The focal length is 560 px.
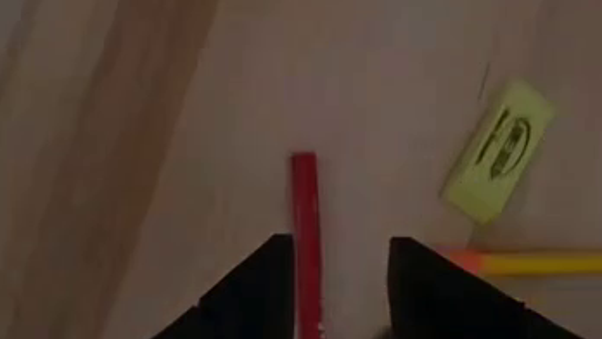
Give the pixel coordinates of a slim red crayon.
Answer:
(307,270)

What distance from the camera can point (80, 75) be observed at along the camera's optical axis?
0.16m

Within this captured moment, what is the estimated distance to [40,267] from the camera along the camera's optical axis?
0.534 ft

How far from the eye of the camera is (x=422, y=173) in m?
0.19

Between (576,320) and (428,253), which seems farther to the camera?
(576,320)

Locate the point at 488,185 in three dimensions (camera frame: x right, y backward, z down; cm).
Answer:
(6.5, -19.5, 0.6)

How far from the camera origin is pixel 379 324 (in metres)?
0.19

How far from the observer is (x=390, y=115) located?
190 millimetres

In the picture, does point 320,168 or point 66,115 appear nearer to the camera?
point 66,115

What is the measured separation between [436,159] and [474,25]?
0.163 ft

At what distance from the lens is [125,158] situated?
0.17m

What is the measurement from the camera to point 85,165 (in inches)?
6.50

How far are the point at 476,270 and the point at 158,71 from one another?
0.409ft

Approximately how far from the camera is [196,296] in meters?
0.17

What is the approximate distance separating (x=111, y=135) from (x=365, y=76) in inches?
3.28

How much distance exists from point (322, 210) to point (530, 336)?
120 millimetres

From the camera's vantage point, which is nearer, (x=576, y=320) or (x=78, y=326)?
(x=78, y=326)

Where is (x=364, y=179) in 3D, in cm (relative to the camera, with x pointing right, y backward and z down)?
(2.1, -18.8, 0.3)
